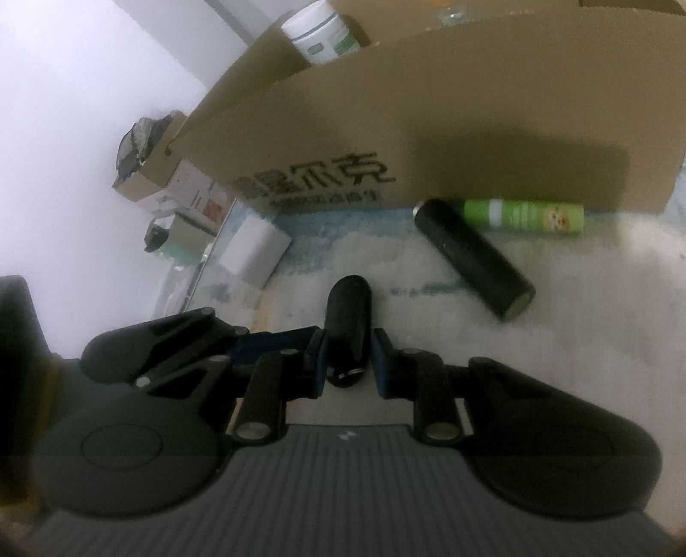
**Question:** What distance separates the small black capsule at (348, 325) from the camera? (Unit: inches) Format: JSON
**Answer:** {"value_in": 5.8}

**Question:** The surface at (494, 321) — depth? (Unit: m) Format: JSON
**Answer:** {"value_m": 0.141}

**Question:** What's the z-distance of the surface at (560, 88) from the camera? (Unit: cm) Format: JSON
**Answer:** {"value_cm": 8.1}

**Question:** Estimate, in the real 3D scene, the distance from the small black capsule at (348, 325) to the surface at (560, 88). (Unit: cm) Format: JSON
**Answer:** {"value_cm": 13.4}

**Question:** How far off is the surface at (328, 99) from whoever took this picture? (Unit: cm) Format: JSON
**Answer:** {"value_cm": 13.0}

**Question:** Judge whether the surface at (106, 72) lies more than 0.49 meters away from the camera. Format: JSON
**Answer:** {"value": true}

